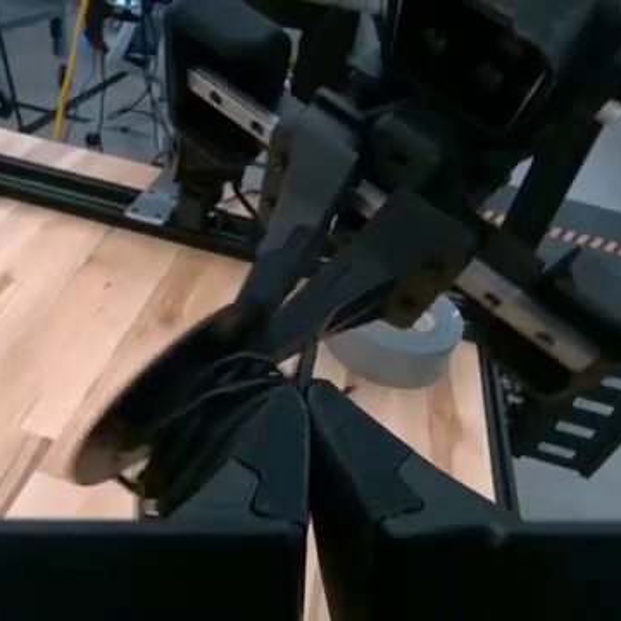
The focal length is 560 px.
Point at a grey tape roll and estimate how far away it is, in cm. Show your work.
Position in the image: (397, 356)
Opposite edges: (350, 372), (461, 330)
Span in pixels = sqrt((461 - 350)^2 + (372 - 330)^2) = 119 px
Physical span ≈ 12.3 cm
Depth = focal length * physical span / span in pixels = 560 * 12.3 / 119 = 57.9 cm
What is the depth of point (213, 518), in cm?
5.7
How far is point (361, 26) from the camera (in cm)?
90.7
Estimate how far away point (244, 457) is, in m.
0.073
